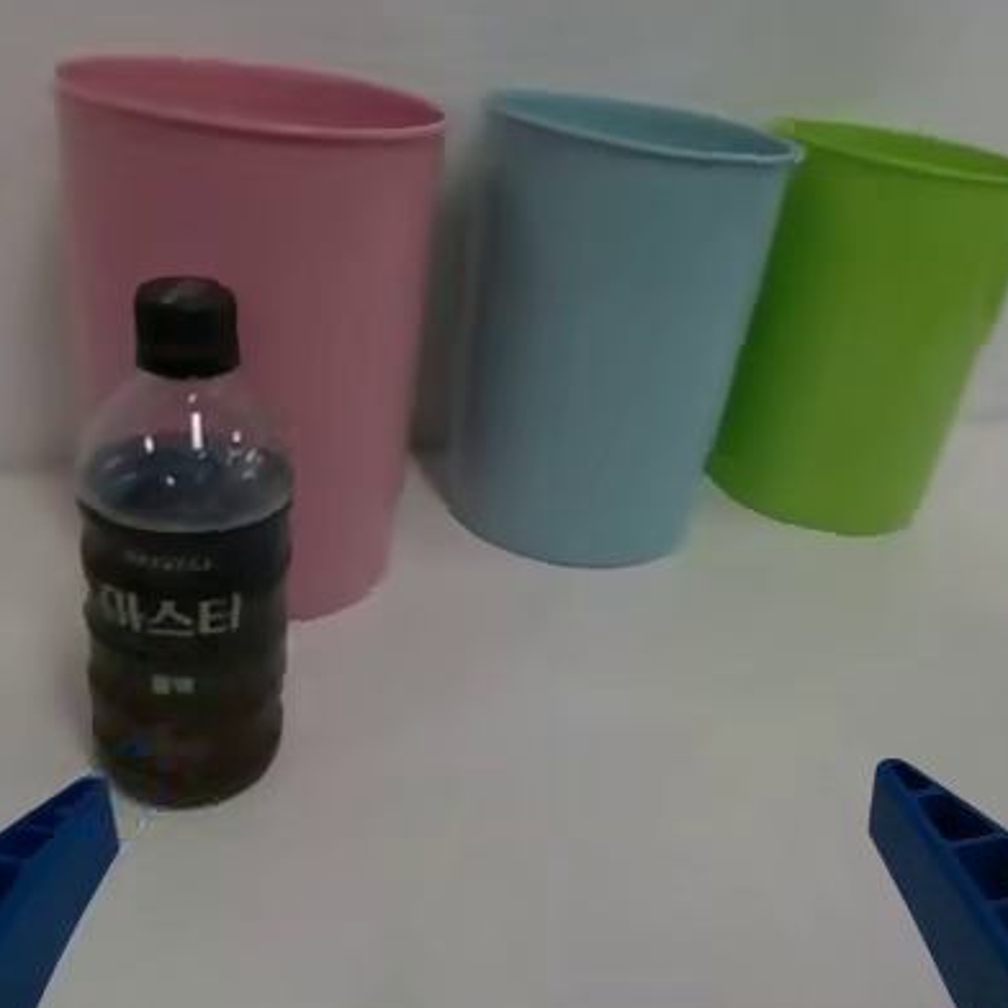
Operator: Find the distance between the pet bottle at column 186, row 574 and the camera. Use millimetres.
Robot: roughly 312 millimetres
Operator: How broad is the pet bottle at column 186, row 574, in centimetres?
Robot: roughly 6.6 centimetres
